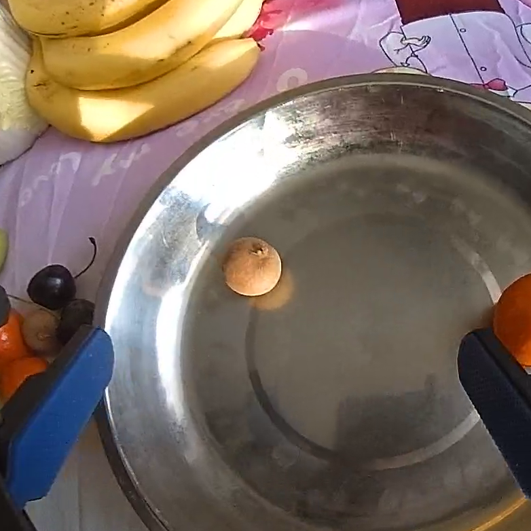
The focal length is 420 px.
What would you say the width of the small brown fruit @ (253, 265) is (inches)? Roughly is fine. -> ~1 inch
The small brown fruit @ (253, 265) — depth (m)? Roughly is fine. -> ~0.18 metres
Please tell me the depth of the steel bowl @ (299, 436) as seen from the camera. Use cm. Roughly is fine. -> ~15 centimetres
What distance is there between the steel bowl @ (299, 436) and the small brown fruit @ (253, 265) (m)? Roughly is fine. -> ~0.08 metres
